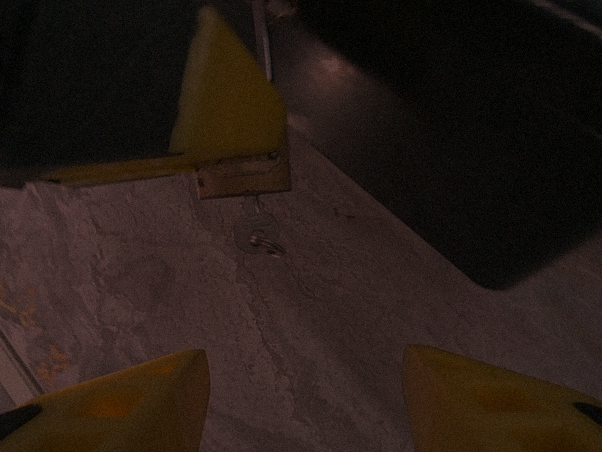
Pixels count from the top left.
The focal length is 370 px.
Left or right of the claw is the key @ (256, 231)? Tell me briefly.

Looks like left.

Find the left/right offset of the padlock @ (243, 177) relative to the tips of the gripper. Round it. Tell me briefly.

2 cm to the left, roughly.

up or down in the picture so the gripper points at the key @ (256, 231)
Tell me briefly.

It's up.

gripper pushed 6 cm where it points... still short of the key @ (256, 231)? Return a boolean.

false

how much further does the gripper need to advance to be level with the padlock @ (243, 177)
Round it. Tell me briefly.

Roughly 4 cm.

